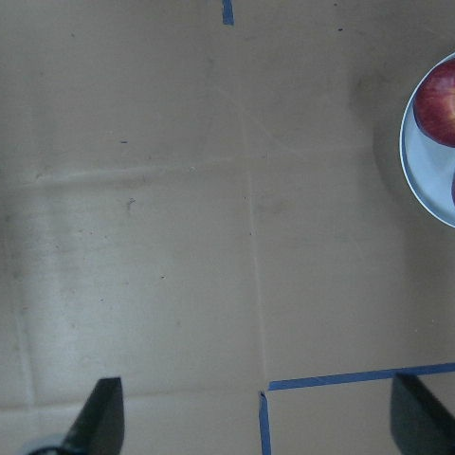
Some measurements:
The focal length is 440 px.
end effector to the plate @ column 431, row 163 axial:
28.6 centimetres
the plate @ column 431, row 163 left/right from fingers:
19.6 centimetres to the right
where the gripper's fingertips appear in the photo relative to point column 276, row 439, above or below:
above
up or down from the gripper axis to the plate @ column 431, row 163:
up
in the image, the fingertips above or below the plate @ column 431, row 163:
below
